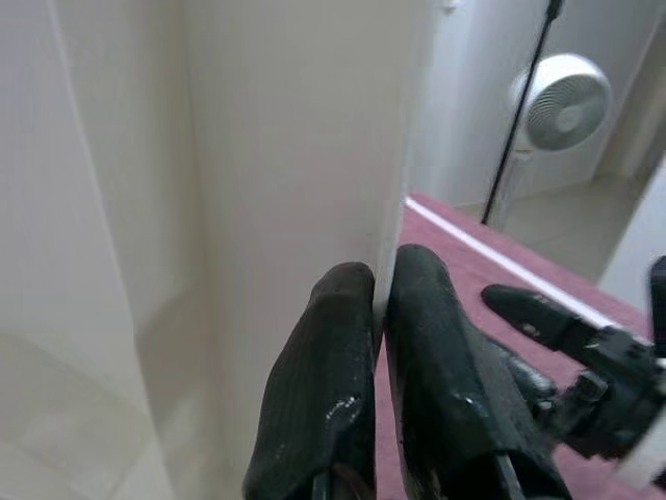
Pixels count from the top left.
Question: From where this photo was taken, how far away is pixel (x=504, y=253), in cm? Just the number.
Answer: 63.0

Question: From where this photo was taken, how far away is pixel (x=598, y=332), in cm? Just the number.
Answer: 24.0

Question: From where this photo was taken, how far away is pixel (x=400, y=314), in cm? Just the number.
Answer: 7.2

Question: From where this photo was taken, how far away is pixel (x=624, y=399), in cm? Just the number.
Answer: 20.5

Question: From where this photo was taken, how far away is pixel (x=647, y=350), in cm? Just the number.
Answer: 21.8

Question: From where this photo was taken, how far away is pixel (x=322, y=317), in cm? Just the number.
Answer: 6.8

